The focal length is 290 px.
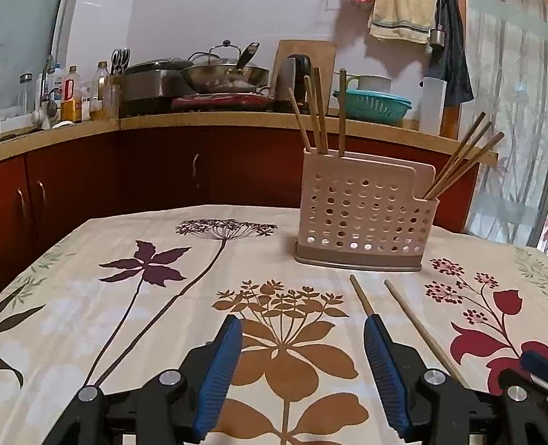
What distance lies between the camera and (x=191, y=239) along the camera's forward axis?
0.437 meters

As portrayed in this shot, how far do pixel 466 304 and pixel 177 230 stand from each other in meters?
0.450

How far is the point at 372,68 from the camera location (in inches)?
42.46

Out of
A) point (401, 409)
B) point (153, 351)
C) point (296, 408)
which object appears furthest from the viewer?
point (153, 351)

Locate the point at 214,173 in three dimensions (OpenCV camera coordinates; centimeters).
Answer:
(-17.2, -14.1, 82.3)

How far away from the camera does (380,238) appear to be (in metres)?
0.362

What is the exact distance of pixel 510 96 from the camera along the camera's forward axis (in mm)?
1038

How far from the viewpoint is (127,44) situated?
4.388 feet

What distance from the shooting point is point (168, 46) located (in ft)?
4.211

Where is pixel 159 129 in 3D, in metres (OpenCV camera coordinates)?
(-0.361, -0.294, 0.826)

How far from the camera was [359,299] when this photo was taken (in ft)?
1.023

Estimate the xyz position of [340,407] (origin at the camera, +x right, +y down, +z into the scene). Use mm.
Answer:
(47, 136, 180)

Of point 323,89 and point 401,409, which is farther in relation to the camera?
point 323,89

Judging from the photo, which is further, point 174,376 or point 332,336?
point 332,336

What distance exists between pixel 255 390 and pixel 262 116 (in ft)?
2.151

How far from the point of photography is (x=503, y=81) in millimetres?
1027

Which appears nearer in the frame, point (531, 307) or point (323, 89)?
point (531, 307)

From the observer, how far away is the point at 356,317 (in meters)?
0.284

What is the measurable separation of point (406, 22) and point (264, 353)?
4.126 feet

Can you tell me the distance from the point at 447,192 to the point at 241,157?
56.0 centimetres

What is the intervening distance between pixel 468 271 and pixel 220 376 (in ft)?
1.424

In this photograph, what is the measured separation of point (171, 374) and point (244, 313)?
216 mm

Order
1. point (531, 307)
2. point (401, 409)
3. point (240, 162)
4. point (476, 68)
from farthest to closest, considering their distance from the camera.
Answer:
point (476, 68)
point (240, 162)
point (531, 307)
point (401, 409)
